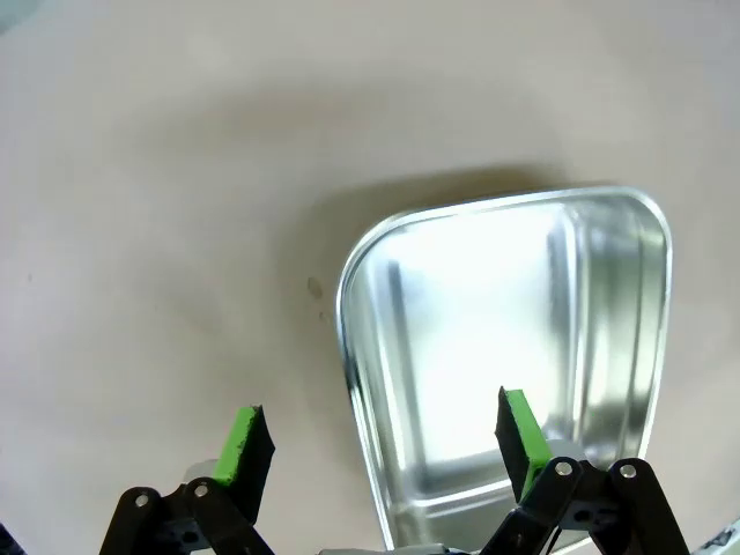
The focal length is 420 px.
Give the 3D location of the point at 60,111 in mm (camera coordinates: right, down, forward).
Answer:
(-138, -77, 140)

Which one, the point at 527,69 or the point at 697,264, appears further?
the point at 697,264

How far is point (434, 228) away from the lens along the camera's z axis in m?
0.175

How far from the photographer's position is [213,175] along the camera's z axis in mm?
158

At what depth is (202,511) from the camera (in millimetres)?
85

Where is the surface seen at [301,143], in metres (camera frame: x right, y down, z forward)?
(-0.028, -0.056, 0.159)

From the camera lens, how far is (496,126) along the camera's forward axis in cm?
16.6

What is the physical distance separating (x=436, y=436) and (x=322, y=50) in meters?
0.189

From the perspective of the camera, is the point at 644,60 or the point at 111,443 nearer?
the point at 644,60

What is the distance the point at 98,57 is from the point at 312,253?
0.436 ft

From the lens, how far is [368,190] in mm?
168

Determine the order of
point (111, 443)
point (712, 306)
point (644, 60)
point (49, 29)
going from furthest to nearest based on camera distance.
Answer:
point (712, 306), point (111, 443), point (644, 60), point (49, 29)

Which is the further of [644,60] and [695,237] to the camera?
[695,237]

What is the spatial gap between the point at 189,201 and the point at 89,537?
9.61 inches

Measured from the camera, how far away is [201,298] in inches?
6.75

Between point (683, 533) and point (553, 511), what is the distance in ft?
1.375

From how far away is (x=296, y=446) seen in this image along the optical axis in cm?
19.7

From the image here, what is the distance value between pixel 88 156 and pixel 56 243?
1.72 inches

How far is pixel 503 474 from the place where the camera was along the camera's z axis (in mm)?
221

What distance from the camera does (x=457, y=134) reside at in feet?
0.544

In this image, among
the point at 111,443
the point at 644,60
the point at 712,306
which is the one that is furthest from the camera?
the point at 712,306

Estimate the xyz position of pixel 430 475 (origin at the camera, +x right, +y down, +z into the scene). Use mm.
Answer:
(33, 105, 212)

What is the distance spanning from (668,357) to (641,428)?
74 mm
